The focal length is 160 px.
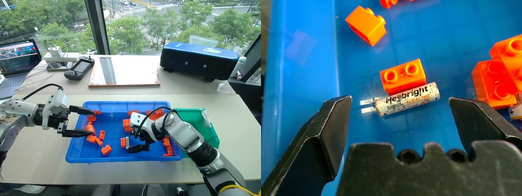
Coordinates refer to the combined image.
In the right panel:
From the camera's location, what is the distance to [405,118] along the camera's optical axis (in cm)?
12.3

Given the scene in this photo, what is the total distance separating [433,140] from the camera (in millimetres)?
114

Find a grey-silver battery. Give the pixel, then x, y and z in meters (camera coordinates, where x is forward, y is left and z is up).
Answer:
(408,99), at (0.116, -0.013, -0.001)

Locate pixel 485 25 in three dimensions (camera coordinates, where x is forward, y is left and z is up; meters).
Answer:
(0.131, -0.080, 0.060)

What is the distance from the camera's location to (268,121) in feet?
0.245

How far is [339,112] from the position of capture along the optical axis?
0.265ft

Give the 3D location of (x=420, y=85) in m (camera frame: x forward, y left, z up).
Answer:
(0.120, -0.023, 0.009)

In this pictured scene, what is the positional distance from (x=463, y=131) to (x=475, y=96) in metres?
0.040

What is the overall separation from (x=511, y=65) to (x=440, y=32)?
0.066 metres

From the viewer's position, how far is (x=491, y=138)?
65 millimetres

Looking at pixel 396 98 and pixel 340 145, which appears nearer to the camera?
pixel 340 145

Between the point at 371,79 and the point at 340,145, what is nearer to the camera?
the point at 340,145

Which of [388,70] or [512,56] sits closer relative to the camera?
[512,56]

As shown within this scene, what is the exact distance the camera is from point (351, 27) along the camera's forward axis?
14.3 cm

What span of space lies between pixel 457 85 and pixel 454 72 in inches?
0.42

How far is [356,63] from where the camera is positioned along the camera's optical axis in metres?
0.144

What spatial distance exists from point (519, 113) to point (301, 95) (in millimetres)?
134

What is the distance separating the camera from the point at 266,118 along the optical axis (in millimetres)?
75
